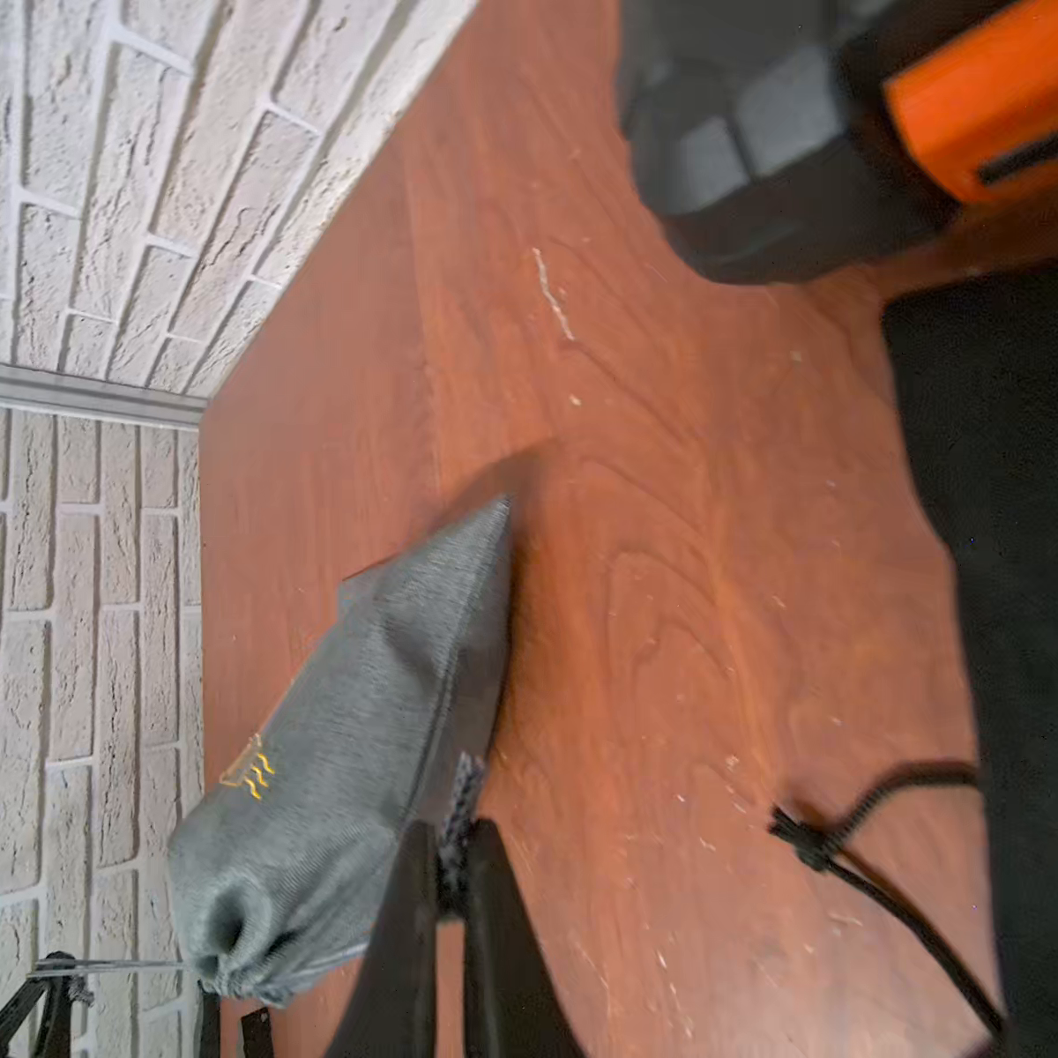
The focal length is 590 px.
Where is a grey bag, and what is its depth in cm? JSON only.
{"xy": [280, 853], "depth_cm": 23.9}
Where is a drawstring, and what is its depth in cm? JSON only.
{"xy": [815, 843], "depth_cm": 16.7}
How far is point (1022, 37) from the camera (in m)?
0.10
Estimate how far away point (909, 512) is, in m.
0.16
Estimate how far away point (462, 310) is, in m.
0.32
